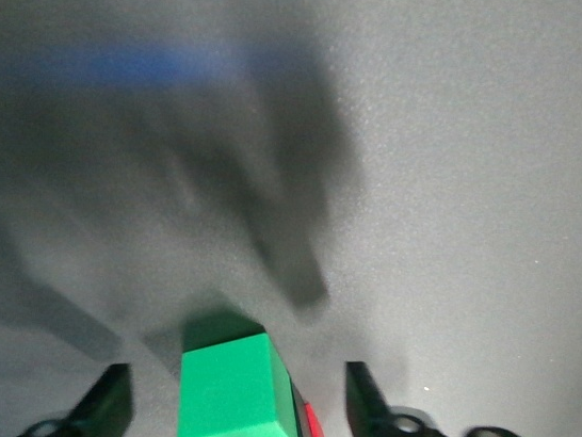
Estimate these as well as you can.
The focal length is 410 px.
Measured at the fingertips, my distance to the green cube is 3 cm.
